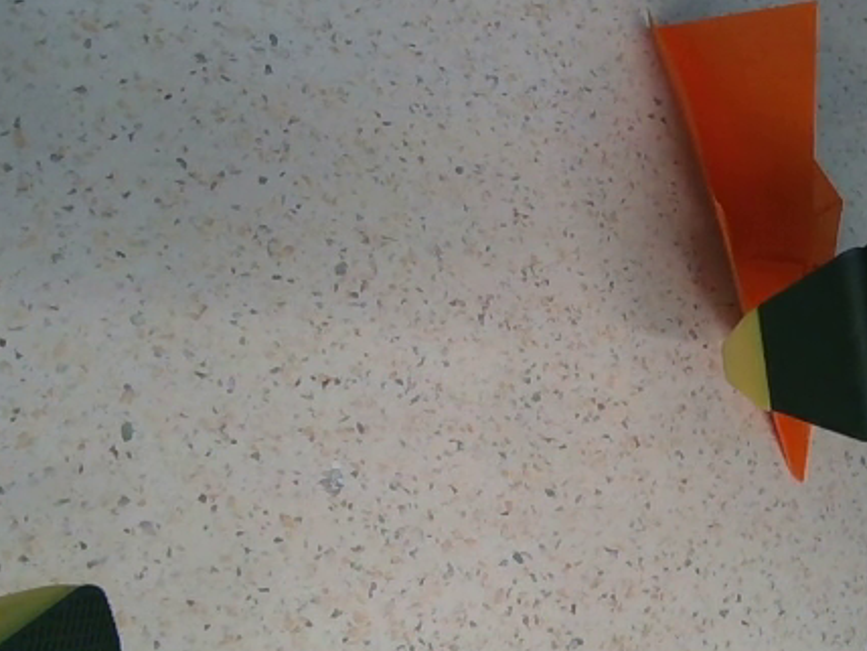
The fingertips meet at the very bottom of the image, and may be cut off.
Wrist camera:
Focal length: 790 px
How far left or right, up or down, and forward or back must the fingertips move to reach the orange paper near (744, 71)?
=> About 0.104 meters right, 0.024 meters up and 0.276 meters forward.
